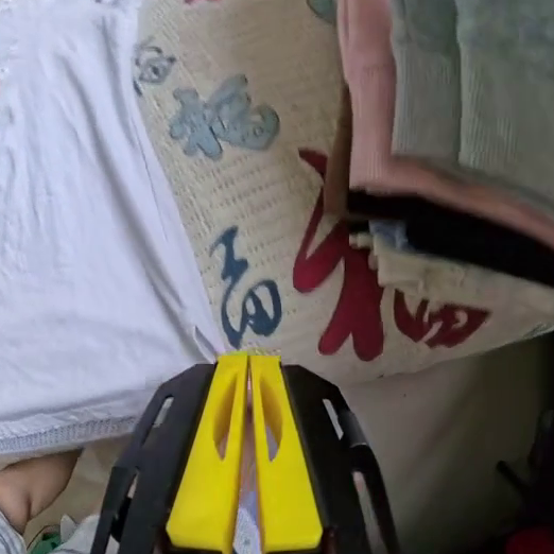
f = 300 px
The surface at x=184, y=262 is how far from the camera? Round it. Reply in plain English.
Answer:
31 cm, roughly.
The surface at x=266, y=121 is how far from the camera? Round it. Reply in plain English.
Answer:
31 cm, roughly.
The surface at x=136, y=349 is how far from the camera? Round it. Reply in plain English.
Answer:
31 cm, roughly.
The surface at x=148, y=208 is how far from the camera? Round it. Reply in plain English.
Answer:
31 cm, roughly.
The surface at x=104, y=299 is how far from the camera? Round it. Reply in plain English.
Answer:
31 cm, roughly.
